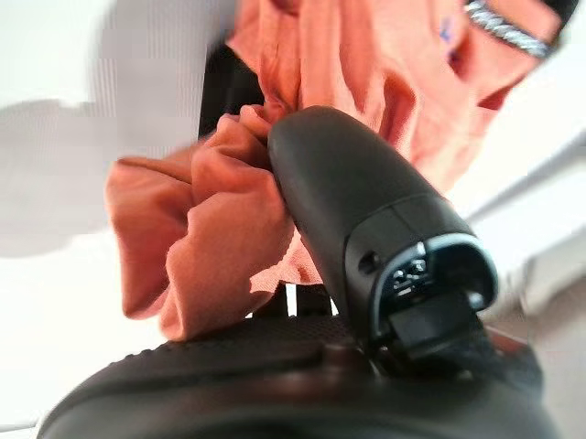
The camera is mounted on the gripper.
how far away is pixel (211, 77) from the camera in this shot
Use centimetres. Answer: 25.0
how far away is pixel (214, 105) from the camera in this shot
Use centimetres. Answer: 26.7
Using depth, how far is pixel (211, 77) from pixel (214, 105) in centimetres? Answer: 2.5
